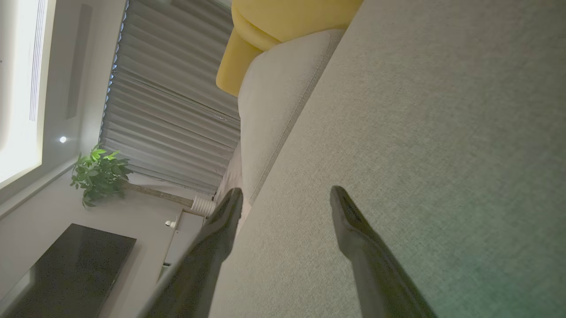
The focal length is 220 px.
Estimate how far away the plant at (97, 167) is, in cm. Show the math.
Real size ~ 68.2 cm
Edge pixels: (92, 149), (106, 196)
Size in pixels = sqrt((106 - 92)**2 + (196 - 149)**2) = 49 px
Depth = focal length * real size / size in pixels = 220 * 68.2 / 49 = 306.2 cm
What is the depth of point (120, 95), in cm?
318.2
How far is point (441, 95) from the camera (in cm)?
14.2
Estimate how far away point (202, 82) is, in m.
3.300
